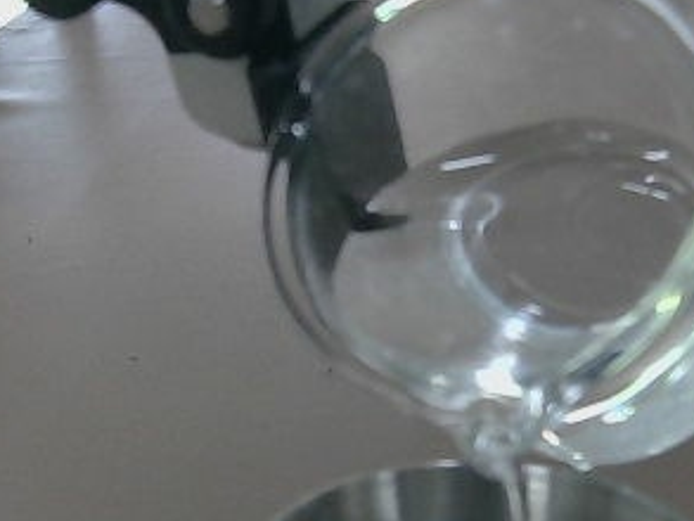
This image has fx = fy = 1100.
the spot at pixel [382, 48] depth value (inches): 4.6
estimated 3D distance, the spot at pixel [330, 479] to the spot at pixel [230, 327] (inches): 5.3
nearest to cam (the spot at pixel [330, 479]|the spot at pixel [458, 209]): spot at pixel [458, 209]
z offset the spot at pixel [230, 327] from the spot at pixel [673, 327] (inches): 16.4
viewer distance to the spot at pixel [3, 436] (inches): 18.5
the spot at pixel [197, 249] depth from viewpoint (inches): 24.3
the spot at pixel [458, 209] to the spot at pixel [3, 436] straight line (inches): 15.5
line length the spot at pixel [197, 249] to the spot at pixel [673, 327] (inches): 20.2
